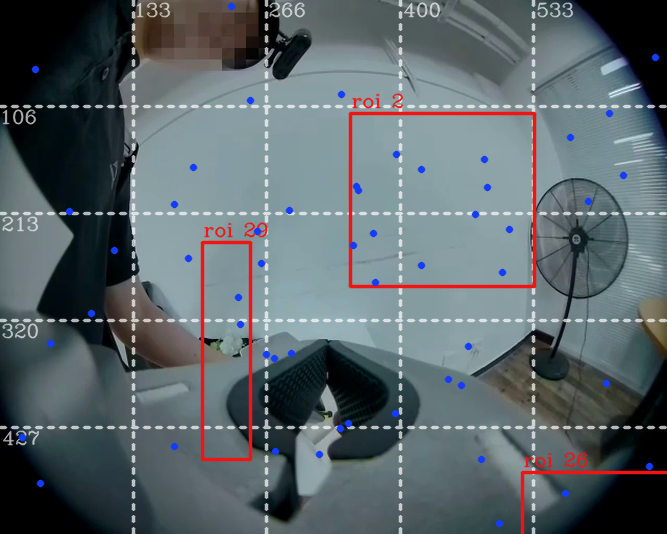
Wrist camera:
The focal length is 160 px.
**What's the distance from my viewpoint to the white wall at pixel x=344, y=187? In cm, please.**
about 59.4cm

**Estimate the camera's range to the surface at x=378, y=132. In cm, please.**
about 58.9cm

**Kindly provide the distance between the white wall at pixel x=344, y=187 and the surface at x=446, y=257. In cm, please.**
about 52.3cm

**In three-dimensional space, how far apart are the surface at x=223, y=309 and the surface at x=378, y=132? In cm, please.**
about 108.2cm

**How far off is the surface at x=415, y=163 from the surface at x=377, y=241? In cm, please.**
about 41.6cm

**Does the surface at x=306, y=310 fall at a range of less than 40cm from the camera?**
no

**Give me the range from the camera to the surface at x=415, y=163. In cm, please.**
about 58.8cm

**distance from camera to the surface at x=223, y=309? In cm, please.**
about 62.4cm

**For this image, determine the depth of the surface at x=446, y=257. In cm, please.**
about 59.2cm

